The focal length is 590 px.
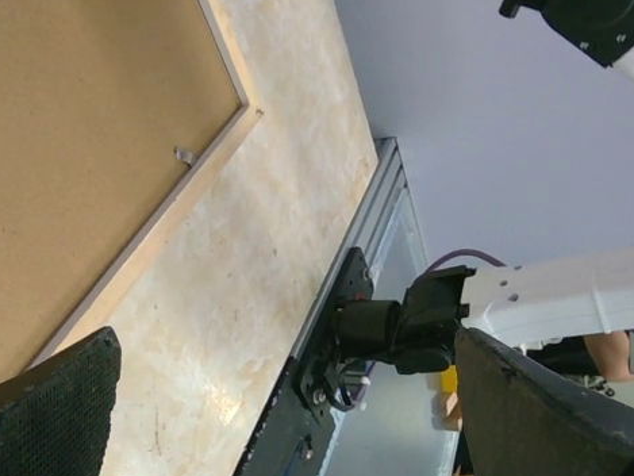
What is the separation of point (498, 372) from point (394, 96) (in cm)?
69.2

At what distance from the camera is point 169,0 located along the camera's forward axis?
397 mm

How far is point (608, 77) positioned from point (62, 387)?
0.718 m

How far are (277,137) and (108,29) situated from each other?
205 mm

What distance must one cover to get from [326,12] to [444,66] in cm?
17.7

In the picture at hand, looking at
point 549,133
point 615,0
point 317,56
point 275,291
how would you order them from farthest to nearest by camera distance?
point 549,133 > point 317,56 > point 275,291 > point 615,0

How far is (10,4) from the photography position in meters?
0.283

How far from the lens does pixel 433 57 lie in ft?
2.381

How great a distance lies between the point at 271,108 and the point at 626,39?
28.6cm

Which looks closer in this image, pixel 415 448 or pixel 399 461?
pixel 399 461

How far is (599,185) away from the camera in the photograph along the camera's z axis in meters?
0.766

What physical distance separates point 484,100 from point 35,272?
1.977 feet

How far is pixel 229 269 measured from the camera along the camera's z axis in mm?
446

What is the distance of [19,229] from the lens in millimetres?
281

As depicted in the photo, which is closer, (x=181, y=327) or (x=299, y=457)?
(x=181, y=327)

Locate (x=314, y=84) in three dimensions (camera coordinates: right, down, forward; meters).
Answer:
(-0.004, -0.154, 0.598)

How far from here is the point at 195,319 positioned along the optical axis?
405mm

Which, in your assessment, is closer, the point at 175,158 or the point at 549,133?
the point at 175,158

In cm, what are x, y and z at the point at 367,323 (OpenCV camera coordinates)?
(4.8, 8.4, 57.2)

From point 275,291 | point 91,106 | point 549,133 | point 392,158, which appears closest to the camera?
point 91,106

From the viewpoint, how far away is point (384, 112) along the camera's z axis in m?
0.796

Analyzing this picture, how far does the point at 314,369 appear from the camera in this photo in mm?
552

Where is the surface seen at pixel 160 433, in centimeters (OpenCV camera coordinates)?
(-10.2, 12.6, 36.7)
